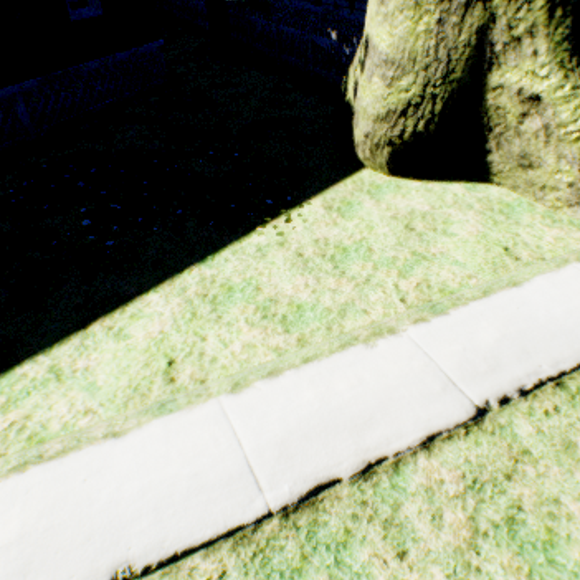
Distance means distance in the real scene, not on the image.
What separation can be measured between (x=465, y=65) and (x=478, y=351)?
438 cm

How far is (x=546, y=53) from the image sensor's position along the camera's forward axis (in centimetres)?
636

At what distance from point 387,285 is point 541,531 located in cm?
300

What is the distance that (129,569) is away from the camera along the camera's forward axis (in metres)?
3.39

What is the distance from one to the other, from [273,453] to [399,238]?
352 cm

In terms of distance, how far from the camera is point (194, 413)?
14.3 feet

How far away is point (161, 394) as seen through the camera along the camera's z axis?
15.5 ft

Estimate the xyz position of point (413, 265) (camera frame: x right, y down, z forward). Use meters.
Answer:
(1.45, -0.29, 6.03)

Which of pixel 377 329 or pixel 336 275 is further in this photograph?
pixel 336 275

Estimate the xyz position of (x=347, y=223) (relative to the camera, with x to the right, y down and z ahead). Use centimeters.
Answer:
(79, -90, 701)

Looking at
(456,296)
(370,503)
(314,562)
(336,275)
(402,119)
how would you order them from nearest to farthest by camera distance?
(314,562)
(370,503)
(456,296)
(336,275)
(402,119)

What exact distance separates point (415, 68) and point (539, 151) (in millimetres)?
2089

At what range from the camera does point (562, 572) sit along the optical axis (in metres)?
3.03

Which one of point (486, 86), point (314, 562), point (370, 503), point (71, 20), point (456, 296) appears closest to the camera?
point (314, 562)

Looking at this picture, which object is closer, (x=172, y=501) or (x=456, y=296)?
(x=172, y=501)

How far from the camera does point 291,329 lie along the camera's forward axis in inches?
208

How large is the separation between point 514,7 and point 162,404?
6261mm

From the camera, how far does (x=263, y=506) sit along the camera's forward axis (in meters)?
3.63

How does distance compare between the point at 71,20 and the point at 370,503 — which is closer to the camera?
the point at 370,503

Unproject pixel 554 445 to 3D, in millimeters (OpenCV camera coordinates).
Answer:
(1915, 1118, 3726)

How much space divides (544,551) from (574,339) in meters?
2.11

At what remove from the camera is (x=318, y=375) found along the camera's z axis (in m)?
4.58

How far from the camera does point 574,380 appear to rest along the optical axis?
419 centimetres
